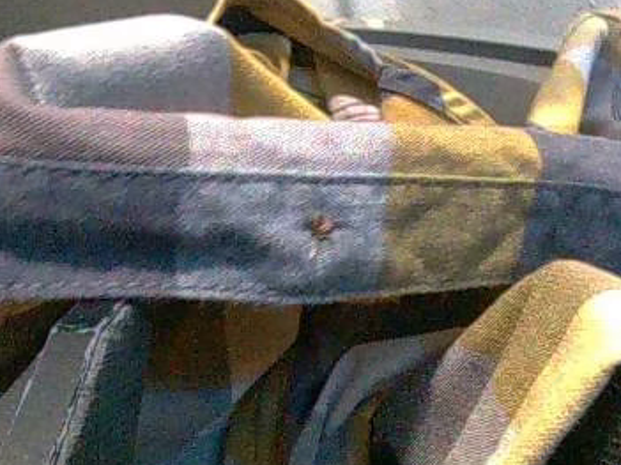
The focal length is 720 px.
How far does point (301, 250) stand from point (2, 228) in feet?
0.127

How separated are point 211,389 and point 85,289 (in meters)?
0.048

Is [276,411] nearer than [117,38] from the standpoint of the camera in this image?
No

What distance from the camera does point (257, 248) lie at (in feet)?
0.317

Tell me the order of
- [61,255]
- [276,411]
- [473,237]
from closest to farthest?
1. [61,255]
2. [473,237]
3. [276,411]

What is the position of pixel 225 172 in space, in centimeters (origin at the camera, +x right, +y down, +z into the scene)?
(-1.1, -0.8, 9.4)

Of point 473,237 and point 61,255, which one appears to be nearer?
point 61,255

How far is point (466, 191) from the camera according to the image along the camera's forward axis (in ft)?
0.360

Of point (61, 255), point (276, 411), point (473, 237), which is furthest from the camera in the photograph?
point (276, 411)

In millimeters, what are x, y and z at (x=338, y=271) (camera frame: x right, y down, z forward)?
(4, 5, 101)

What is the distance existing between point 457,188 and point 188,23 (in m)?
0.049

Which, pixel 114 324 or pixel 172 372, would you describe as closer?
pixel 114 324

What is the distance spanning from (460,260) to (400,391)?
0.026 meters

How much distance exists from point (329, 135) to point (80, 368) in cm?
4.5

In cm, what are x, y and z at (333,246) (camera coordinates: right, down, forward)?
(0.3, 0.2, 10.0)

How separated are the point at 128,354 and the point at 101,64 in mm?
41

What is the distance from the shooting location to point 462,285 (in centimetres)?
11.6

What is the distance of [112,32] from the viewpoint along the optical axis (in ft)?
0.346

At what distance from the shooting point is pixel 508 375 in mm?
96

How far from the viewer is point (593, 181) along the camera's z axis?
0.432 ft

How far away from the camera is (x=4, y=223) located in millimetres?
89

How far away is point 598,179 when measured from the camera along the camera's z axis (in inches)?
4.90

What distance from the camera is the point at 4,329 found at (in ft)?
0.329
